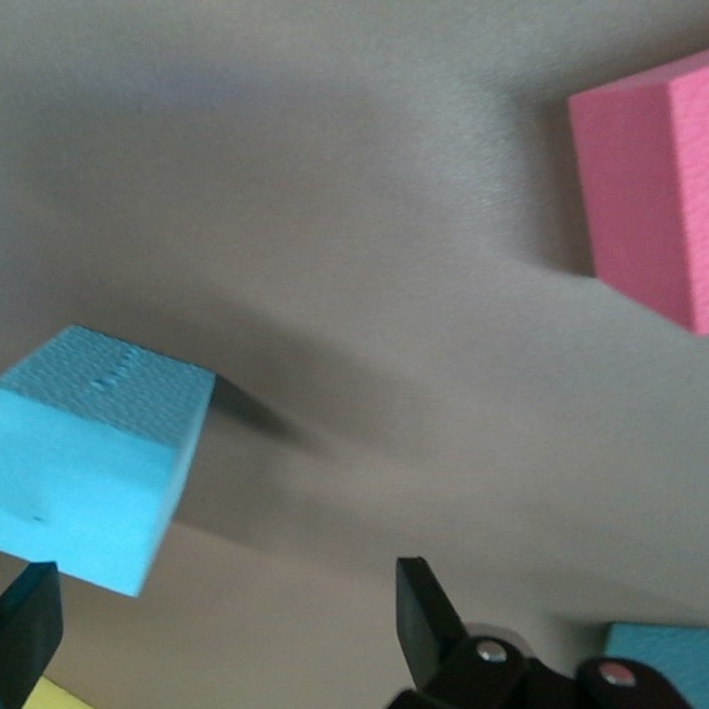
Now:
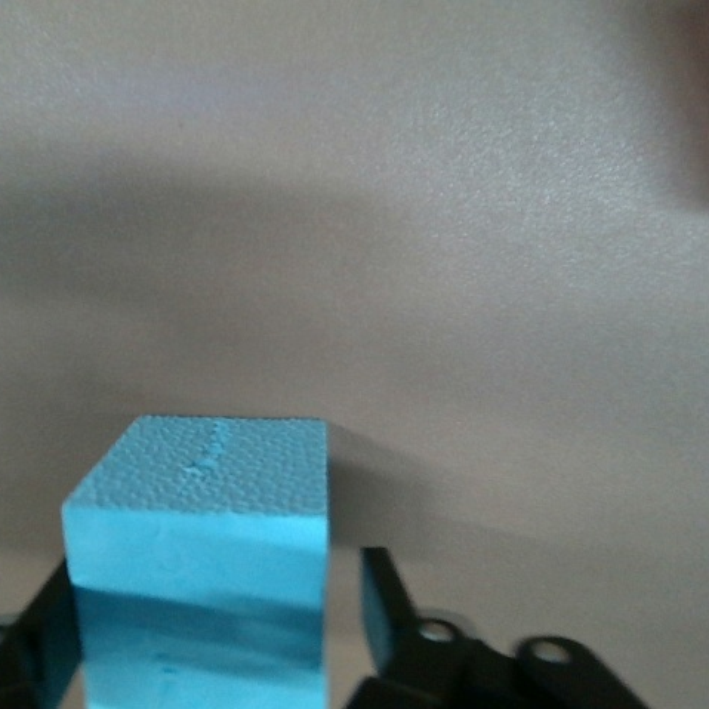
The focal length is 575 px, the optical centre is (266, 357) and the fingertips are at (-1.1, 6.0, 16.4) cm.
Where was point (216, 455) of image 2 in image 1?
[120, 377]
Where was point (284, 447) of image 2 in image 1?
[174, 387]
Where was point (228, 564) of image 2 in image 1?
[102, 465]
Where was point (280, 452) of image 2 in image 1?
[169, 390]
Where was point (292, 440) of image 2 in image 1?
[182, 383]
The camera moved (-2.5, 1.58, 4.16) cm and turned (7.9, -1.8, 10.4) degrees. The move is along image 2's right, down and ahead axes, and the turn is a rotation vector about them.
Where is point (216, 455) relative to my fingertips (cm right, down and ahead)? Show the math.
Match in image 1: (120, 377)
Lens distortion: small
Without the rotation = (120, 377) rotated by (-7.9, 1.8, -10.4) degrees = (150, 481)
Shift in x = 150 - 216 = -66 px
Pixels from centre = 150 - 266 = -116 px
Depth = (focal length * move right - pixels from centre * move ahead) / shift = (575 * (-2.5) - (-116) * 4.16) / (-66) = (-1437.5 - (-482.56)) / (-66) = -954.94 / (-66) = 14.5 cm
Right of the camera = (x - centre x) * depth / focal length = (216 - 266) * 14.5 / 575 = -1.3 cm
Down from the camera = (y - centre y) * depth / focal length = (455 - 357) * 14.5 / 575 = 2.5 cm
Offset = (right, down, depth) - fingertips = (-1.3, 2.5, 14.5) - (-1.1, 6.0, 16.4) = (-0.2, -3.5, -1.9) cm
Is that point where the fingertips would close? no
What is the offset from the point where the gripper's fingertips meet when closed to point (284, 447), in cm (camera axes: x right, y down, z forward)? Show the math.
Match in image 1: (174, 387)
Lens distortion: small
Without the rotation = (174, 387) rotated by (-7.9, 1.8, -10.4) degrees = (205, 482)
Shift in x = 205 - 284 = -79 px
Pixels from centre = 205 - 266 = -61 px
Depth = (focal length * move right - pixels from centre * move ahead) / shift = (575 * (-2.5) - (-61) * 4.16) / (-79) = (-1437.5 - (-253.76)) / (-79) = -1183.74 / (-79) = 15.0 cm
Right of the camera = (x - centre x) * depth / focal length = (284 - 266) * 15.0 / 575 = 0.5 cm
Down from the camera = (y - centre y) * depth / focal length = (447 - 357) * 15.0 / 575 = 2.3 cm
Offset = (right, down, depth) - fingertips = (0.5, 2.3, 15.0) - (-1.1, 6.0, 16.4) = (1.6, -3.7, -1.4) cm
Is that point where the fingertips would close? no
